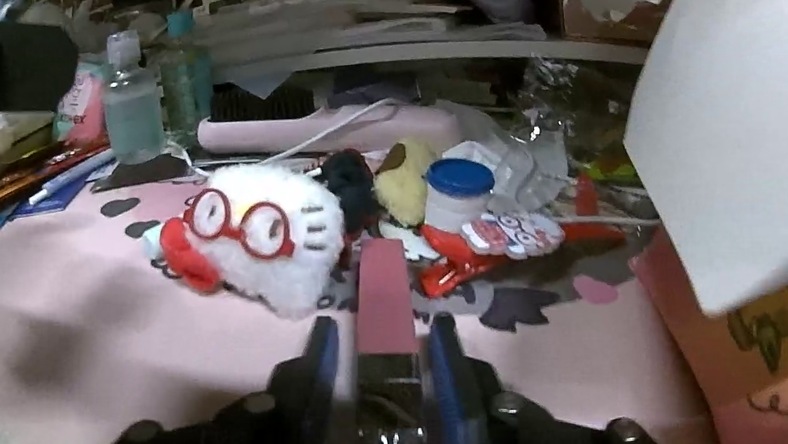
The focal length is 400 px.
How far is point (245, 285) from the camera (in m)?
0.14
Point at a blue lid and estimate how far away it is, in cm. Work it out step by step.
Position in the image: (454, 176)
Edge pixels: (426, 174), (494, 182)
Span in the image = √((494 - 426)² + (182 - 174)²) = 68 px
True span ≈ 3.0 cm
Depth = focal length · true span / span in the image = 400 · 3.0 / 68 = 17.6 cm
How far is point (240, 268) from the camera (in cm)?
13.7
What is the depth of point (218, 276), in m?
0.15
